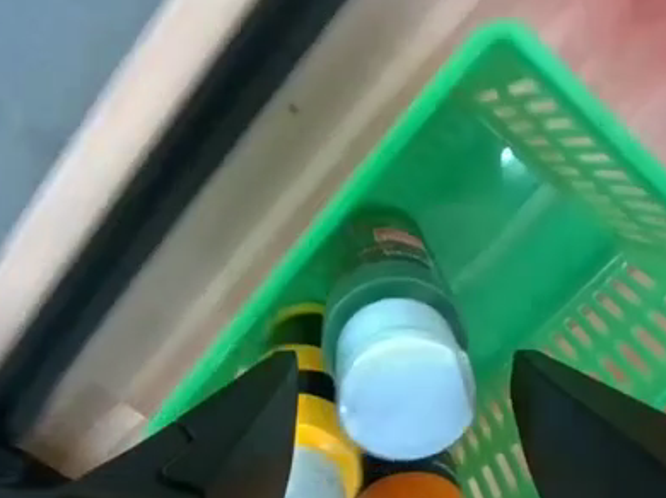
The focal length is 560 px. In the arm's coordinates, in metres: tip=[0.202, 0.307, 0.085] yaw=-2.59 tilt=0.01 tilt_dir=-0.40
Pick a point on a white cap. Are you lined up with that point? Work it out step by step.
White cap: at (400, 357)
Going straight down, the gripper lands at: (409, 371)
Error right in the picture ≈ -0.002 m
Error up in the picture ≈ 0.006 m
Picture right, in the arm's axes = (cos(yaw), sin(yaw)) = (cos(-2.59), sin(-2.59)) = (-0.852, -0.524)
Picture up, in the arm's axes = (-sin(yaw), cos(yaw)) = (0.524, -0.852)
Move = error right × picture right + error up × picture up = -0.002 × (-0.852, -0.524) + 0.006 × (0.524, -0.852) = (0.005, -0.004) m
Goal = tip + move = (0.202, 0.307) + (0.005, -0.004) = (0.207, 0.303) m
Distance to move = √(0.005² + (-0.004)²) = 0.006 m
Lined up (within 0.02 m)? 0.006 < 0.02, so yes
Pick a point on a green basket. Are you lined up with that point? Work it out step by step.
Green basket: at (598, 272)
Going straight down, the gripper lands at: (409, 371)
Error right in the picture ≈ 0.077 m
Error up in the picture ≈ -0.012 m, after correcting for the viewing angle (in raw pixels, the point is above the landing spot)
Picture right, in the arm's axes = (cos(yaw), sin(yaw)) = (cos(-2.59), sin(-2.59)) = (-0.852, -0.524)
Picture up, in the arm's axes = (-sin(yaw), cos(yaw)) = (0.524, -0.852)
Move = error right × picture right + error up × picture up = 0.077 × (-0.852, -0.524) + (-0.012) × (0.524, -0.852) = (-0.072, -0.030) m
Goal = tip + move = (0.202, 0.307) + (-0.072, -0.030) = (0.130, 0.277) m
Distance to move = √((-0.072)² + (-0.030)²) = 0.078 m
Lined up (within 0.02 m)? 0.078 ≥ 0.02, so no
